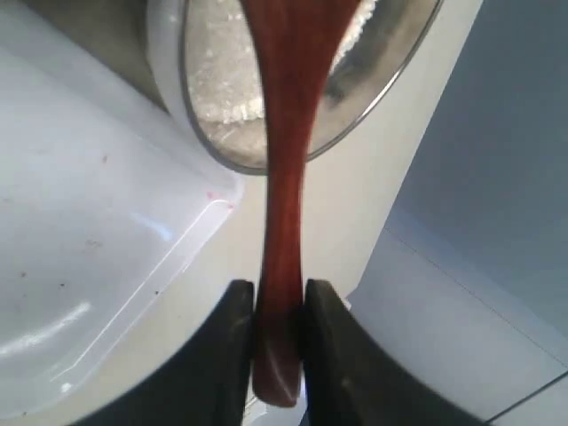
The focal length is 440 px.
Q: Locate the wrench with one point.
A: This image doesn't seem to have a wrench in it.
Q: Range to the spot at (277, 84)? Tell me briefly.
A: The camera sees the spot at (277, 84) at a depth of 84 mm.
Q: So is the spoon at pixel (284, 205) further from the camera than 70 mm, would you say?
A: Yep.
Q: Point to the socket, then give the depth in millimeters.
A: I can't find the socket in this picture.
